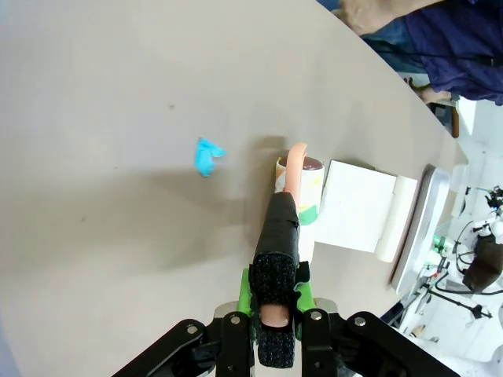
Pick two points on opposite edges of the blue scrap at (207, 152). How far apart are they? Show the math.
Actual size: about 2.3 cm
Edges: (196, 168), (214, 144)
Apparent size = sqrt((214 - 196)^2 + (168 - 144)^2) = 30 px
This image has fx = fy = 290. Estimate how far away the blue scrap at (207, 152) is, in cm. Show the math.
Depth = focal length * actual size / apparent size = 290 * 2.3 / 30 = 22.2 cm
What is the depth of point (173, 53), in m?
0.176
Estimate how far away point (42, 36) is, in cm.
11.7
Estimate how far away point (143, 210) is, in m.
0.196
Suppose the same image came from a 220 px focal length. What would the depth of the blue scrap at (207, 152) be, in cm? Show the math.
Depth = focal length * actual size / apparent size = 220 * 2.3 / 30 = 16.9 cm
